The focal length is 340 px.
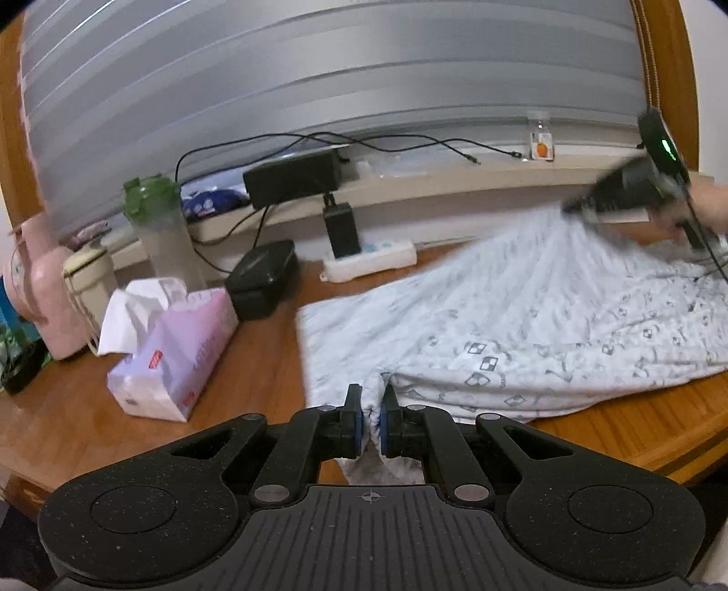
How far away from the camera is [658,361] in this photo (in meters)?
0.190

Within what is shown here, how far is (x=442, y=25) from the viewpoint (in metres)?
0.403

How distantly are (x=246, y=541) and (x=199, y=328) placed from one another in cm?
32.4

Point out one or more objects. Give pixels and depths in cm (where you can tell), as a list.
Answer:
- cloth (537, 318)
- table (255, 368): 33.8 cm

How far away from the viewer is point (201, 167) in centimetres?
50.4

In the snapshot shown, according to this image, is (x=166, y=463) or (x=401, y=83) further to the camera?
(x=401, y=83)

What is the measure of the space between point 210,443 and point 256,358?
28.5 centimetres

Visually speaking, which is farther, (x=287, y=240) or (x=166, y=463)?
(x=287, y=240)

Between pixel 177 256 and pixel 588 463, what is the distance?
1.685ft

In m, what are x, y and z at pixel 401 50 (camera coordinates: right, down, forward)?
(0.045, -0.406, 0.430)

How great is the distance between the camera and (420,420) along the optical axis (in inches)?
3.94

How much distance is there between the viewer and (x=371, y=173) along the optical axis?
48.5 centimetres

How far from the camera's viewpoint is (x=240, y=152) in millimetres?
499

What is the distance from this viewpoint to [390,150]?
1.706 feet

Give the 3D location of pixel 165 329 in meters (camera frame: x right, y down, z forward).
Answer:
(-0.208, 0.022, 0.302)

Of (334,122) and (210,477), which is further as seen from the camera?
(334,122)

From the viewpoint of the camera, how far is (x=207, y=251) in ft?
1.618

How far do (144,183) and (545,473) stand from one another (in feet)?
1.686
